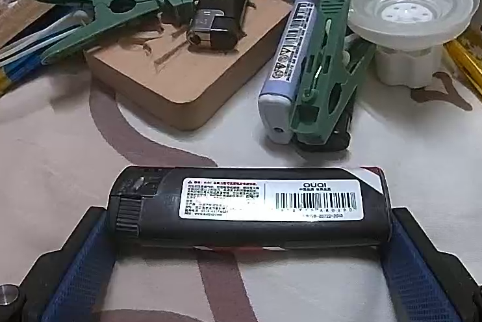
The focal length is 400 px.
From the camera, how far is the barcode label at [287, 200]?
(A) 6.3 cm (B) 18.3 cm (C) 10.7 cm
(C)
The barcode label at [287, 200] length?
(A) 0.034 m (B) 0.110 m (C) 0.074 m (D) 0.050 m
(D)
